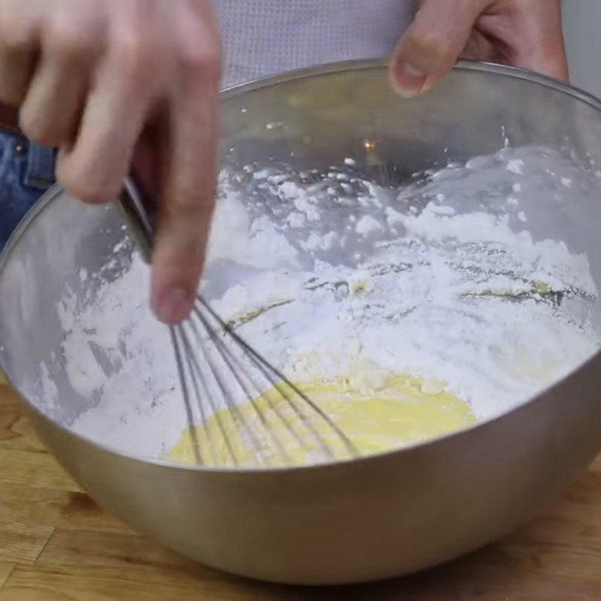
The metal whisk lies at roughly 70.8 cm from the camera.
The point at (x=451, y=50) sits 64.2 cm from the camera.
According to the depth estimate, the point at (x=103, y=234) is 67.8 cm from the camera.
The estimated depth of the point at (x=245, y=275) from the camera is 74.2 cm.
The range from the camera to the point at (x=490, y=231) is 71.6 cm.
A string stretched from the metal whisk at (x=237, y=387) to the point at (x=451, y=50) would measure 19.5 cm.
